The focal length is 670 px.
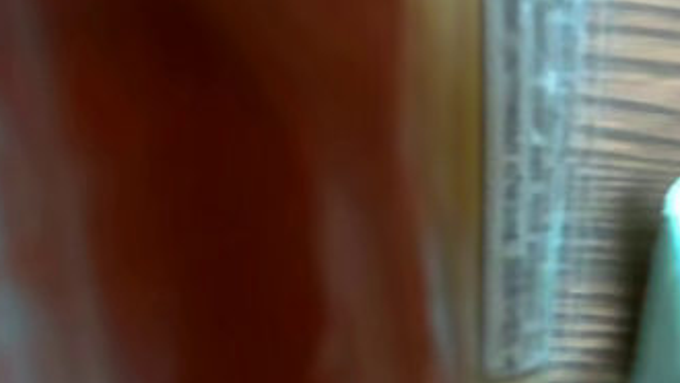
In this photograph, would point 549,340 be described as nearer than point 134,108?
No

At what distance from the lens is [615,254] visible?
0.459 feet

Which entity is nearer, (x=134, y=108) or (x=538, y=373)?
(x=134, y=108)

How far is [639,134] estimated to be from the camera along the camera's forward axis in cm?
13.8

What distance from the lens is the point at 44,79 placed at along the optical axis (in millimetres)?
115

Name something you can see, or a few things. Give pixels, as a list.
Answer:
- bag [207,235]

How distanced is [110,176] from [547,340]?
0.09 metres

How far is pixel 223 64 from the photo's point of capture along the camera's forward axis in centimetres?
11.9

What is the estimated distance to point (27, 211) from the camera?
0.383ft

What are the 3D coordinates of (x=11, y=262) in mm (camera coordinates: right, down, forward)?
(-57, 13, 117)

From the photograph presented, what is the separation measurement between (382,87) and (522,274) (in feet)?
0.16

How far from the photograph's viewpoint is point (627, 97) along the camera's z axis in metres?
0.14

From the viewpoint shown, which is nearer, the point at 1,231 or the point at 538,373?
the point at 1,231

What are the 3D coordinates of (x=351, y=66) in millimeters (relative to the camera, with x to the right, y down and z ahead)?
(2, -22, 123)

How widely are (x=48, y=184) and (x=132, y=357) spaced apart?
0.111 ft

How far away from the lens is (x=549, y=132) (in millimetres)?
134

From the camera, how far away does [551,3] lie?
0.13 meters
